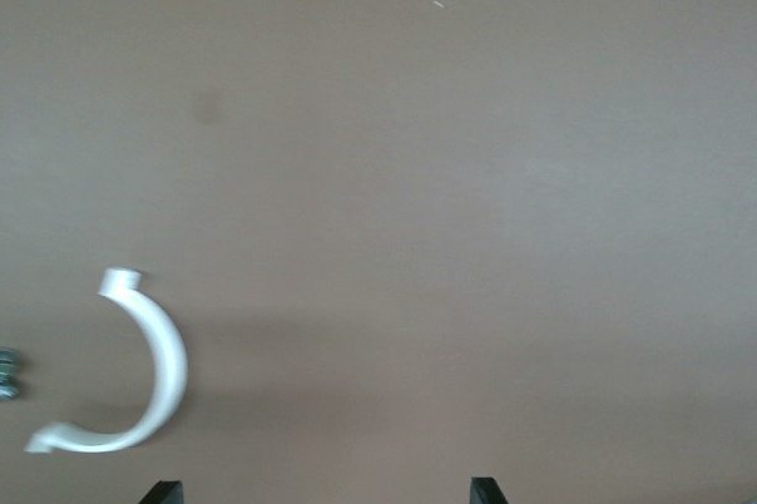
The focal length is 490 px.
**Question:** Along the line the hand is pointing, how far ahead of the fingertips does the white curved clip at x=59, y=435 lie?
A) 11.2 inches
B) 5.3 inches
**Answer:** A

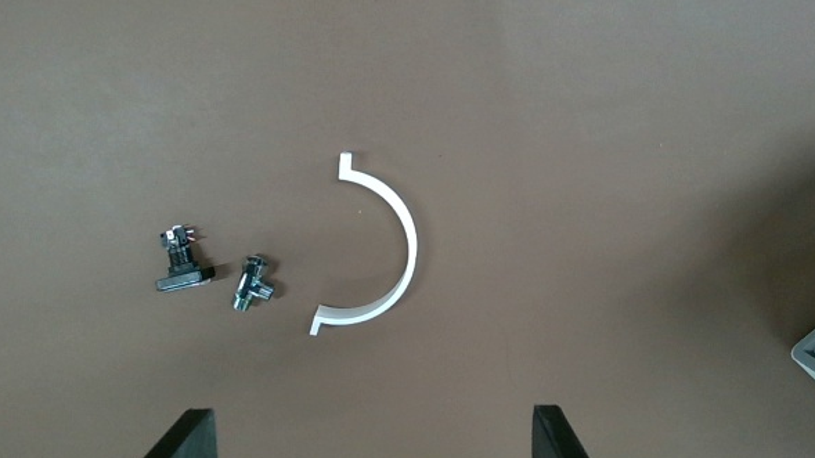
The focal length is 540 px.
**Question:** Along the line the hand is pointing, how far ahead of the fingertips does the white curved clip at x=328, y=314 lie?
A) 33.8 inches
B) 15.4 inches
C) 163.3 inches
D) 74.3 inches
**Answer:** B

